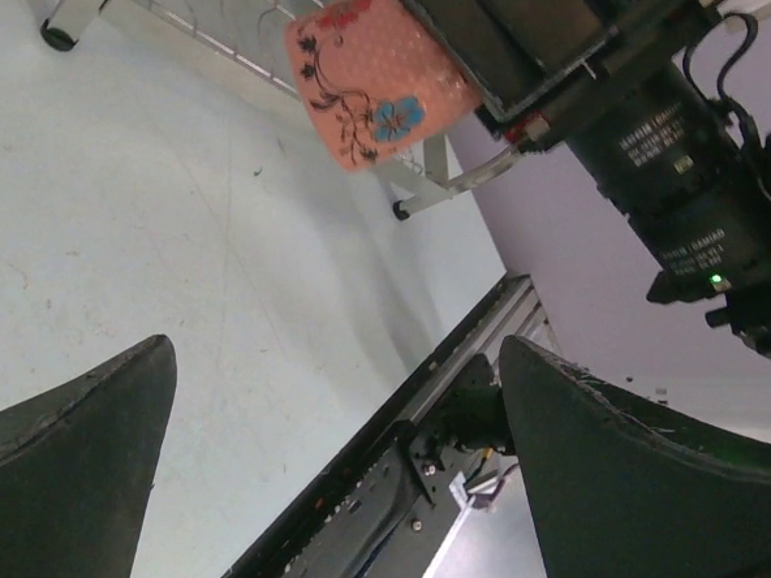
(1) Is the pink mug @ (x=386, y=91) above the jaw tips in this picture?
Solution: Yes
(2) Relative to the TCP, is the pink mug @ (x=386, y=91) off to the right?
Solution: Yes
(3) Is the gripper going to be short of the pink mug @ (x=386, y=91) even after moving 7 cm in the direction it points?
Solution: Yes
